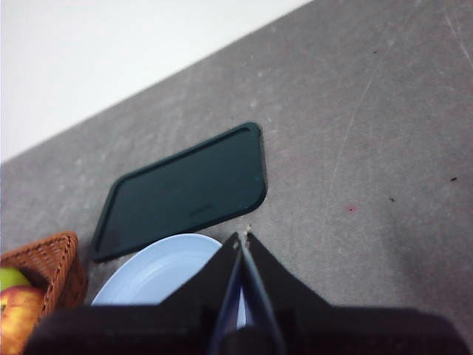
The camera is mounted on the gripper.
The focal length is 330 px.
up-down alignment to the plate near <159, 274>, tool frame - 7 inches down.
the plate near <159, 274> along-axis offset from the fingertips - 9 inches.
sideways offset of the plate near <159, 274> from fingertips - 4 inches to the left.
